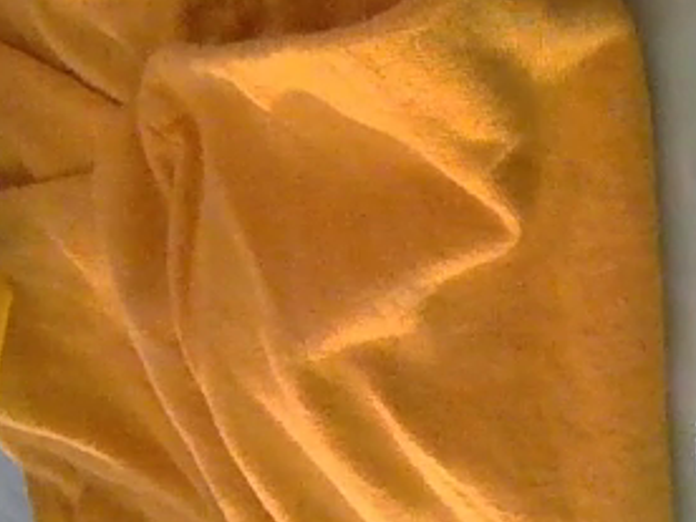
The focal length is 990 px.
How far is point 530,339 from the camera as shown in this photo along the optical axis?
0.155m

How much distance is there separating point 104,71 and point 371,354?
0.084 m

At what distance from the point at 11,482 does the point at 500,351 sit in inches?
9.82

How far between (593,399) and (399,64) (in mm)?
63

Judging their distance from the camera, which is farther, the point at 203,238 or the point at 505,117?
the point at 203,238

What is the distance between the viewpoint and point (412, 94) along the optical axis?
0.134m

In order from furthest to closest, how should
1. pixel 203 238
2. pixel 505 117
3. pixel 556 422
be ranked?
pixel 203 238
pixel 556 422
pixel 505 117

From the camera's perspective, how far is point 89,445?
10.32 inches

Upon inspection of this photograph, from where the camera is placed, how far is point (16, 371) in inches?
10.37

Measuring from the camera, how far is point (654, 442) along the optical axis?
15.4 centimetres

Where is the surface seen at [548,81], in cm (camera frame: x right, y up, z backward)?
(2.7, 2.4, -13.0)

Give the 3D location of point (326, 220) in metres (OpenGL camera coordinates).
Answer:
(-0.003, 0.007, -0.165)

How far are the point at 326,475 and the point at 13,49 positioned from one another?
0.116 metres

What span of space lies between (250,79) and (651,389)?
0.260 feet

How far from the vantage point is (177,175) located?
0.611 ft

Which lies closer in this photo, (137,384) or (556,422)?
(556,422)

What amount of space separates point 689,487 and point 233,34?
0.111 metres

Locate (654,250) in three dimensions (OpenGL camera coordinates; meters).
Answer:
(0.045, 0.001, -0.140)

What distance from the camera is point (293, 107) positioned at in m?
0.158

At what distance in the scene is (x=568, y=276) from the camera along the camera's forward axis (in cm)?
14.6

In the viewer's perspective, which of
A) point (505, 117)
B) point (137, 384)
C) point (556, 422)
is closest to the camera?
point (505, 117)

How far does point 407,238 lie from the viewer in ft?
0.505

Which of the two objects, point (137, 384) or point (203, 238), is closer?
point (203, 238)
